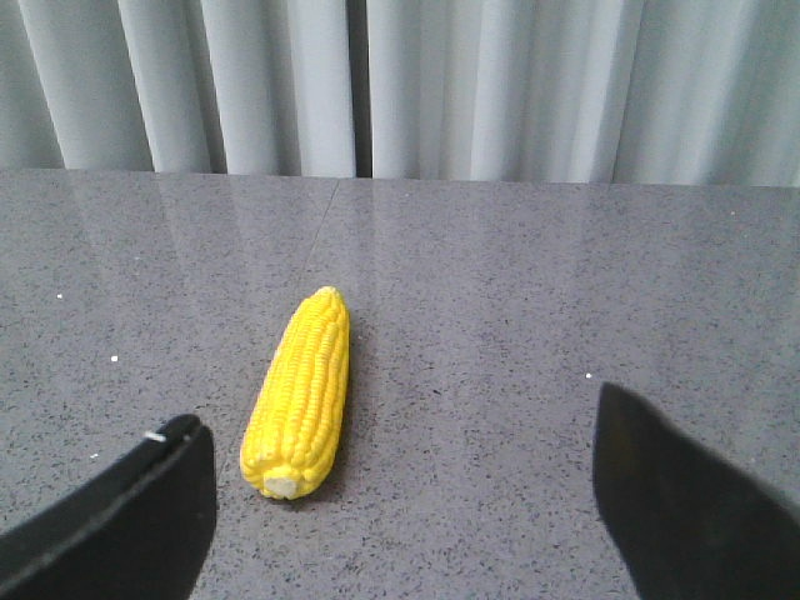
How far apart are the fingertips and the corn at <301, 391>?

around 0.239 meters

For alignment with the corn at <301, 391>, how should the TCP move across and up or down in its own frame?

left by 0.058 meters / down by 0.107 meters

